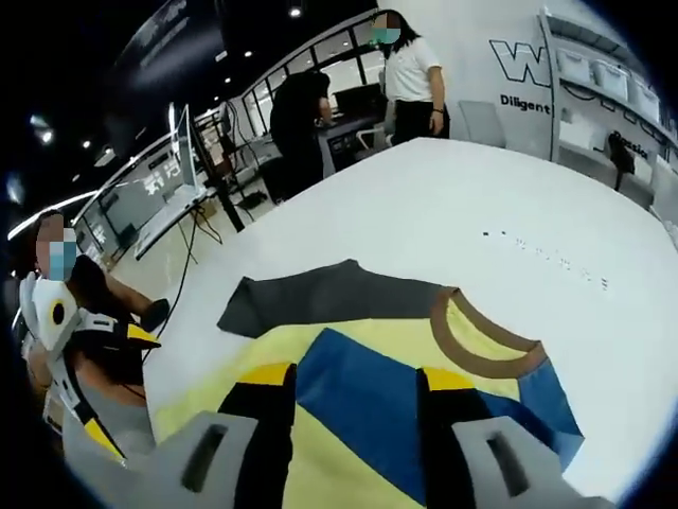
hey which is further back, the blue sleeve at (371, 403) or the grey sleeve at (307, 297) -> The grey sleeve
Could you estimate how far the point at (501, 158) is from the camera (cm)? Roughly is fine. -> 54 centimeters
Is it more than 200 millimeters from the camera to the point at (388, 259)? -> Yes
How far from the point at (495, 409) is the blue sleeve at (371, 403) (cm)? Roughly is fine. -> 11 centimeters
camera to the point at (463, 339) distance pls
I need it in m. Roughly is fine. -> 0.20 meters
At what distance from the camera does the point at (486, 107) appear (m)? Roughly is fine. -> 1.22 meters
